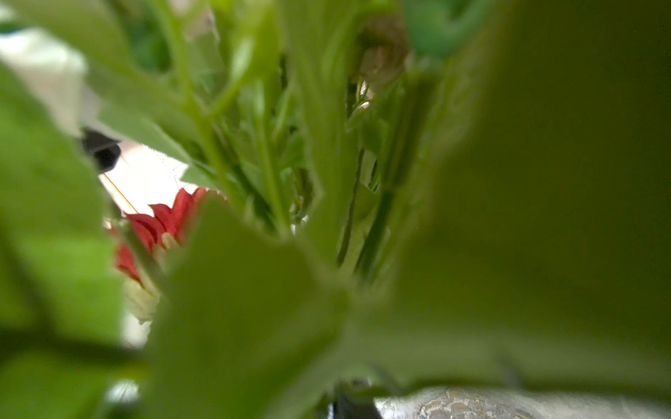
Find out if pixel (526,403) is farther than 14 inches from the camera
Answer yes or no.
no

